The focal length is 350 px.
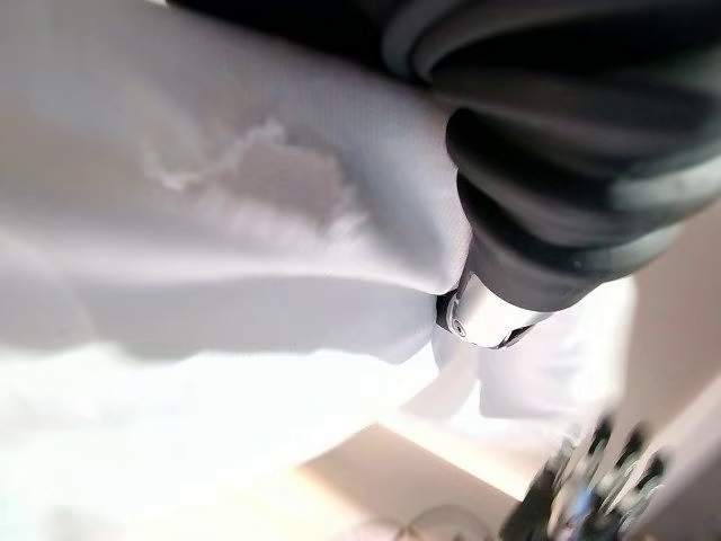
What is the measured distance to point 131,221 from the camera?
0.296 ft

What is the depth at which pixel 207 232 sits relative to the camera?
0.315 ft

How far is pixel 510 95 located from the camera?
0.050 meters

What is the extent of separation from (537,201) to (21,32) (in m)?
0.107

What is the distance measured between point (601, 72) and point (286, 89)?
65 millimetres

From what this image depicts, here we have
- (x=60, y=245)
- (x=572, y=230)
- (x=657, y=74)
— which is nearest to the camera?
(x=657, y=74)

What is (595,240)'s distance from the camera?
0.069 metres

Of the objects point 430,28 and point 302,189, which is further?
point 302,189

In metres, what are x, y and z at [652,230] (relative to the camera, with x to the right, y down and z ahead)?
(0.054, -0.011, 0.067)

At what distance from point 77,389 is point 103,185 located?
6.7cm

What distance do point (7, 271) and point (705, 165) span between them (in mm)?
146

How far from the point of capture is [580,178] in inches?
2.29

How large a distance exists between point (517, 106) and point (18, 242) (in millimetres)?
113

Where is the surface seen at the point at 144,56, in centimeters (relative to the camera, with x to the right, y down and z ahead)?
(-4.9, -5.1, 7.8)

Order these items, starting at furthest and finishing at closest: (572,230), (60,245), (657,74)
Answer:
1. (60,245)
2. (572,230)
3. (657,74)

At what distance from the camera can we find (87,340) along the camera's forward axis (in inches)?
4.10

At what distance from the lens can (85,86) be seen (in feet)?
0.257

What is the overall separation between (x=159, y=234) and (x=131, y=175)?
15 mm

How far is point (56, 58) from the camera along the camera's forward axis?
7.3 cm

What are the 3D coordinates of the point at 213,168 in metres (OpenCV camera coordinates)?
(-0.039, -0.031, 0.090)

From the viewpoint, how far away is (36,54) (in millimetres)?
71

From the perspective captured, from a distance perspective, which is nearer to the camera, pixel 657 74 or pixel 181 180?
pixel 657 74

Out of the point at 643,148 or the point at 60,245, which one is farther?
the point at 60,245
